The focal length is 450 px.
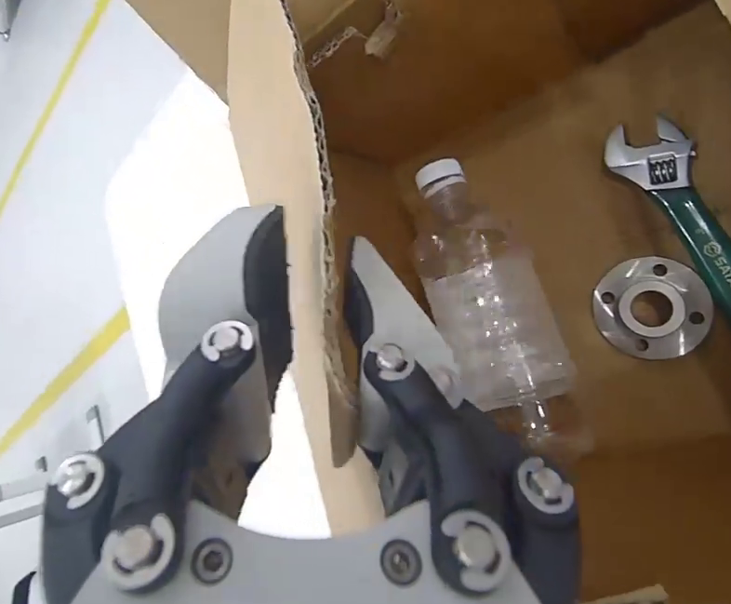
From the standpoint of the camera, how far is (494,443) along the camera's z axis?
0.277 ft

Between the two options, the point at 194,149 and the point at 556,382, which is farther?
the point at 194,149

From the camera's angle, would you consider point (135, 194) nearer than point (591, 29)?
No

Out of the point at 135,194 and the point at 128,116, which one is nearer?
the point at 135,194

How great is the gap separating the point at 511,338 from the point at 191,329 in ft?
0.708

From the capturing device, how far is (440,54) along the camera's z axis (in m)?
0.225

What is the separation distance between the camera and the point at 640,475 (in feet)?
0.791

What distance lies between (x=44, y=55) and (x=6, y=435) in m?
2.279

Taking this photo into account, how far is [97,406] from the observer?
6.094 ft

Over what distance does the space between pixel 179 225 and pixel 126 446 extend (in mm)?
489

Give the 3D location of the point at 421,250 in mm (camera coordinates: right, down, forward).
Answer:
(37, -34, 301)

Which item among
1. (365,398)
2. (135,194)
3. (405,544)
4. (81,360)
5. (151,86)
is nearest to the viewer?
(405,544)

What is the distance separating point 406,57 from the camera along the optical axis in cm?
22.0

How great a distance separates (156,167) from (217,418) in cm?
55.3

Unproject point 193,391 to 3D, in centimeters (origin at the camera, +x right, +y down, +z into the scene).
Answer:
(-3.1, 1.6, 7.9)

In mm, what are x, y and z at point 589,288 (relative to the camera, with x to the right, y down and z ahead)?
(133, -8, 279)

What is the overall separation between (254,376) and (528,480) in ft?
0.170

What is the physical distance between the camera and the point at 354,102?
245 millimetres

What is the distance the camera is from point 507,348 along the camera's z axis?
27.2 cm

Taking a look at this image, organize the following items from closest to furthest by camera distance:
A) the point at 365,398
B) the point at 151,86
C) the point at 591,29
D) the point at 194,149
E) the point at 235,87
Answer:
the point at 365,398
the point at 235,87
the point at 591,29
the point at 194,149
the point at 151,86

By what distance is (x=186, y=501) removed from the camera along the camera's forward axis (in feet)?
0.221

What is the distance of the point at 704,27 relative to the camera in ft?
0.769

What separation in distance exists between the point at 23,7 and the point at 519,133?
142.33 inches
